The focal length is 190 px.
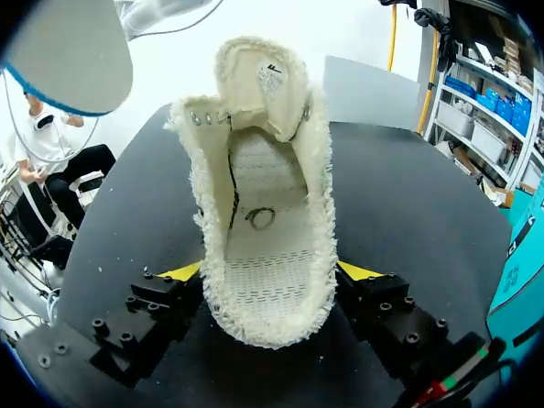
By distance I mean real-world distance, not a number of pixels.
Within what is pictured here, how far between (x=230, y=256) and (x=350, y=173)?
0.564 feet

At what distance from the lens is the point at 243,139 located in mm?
181

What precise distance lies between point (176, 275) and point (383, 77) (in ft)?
1.547

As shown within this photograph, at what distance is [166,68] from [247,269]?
1.516 metres

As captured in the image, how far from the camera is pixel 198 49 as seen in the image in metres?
0.952

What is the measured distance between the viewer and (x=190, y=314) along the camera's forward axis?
0.078m

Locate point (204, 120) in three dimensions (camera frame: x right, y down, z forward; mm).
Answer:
(-48, -59, 122)

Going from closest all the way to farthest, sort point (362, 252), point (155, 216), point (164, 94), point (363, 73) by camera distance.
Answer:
point (362, 252), point (155, 216), point (363, 73), point (164, 94)

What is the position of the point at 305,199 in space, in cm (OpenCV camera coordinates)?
(2.9, -0.4, 16.5)

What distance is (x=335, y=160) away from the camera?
0.242m

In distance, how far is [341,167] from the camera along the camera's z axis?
0.230 metres

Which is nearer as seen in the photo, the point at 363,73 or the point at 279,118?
the point at 279,118

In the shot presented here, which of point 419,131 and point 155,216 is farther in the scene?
point 419,131

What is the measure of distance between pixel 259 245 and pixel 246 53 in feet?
0.484

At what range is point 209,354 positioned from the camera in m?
0.084

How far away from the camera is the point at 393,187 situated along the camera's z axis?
20.3cm

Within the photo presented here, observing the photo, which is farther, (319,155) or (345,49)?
(345,49)

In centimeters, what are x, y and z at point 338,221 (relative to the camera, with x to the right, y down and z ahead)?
(5.9, 1.6, 16.4)

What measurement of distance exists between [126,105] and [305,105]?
5.409 ft

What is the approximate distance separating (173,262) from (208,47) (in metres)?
1.451

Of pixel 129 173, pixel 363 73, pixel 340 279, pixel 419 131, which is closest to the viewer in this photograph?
pixel 340 279

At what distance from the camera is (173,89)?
1108 millimetres

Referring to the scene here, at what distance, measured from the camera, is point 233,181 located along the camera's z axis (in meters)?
0.172
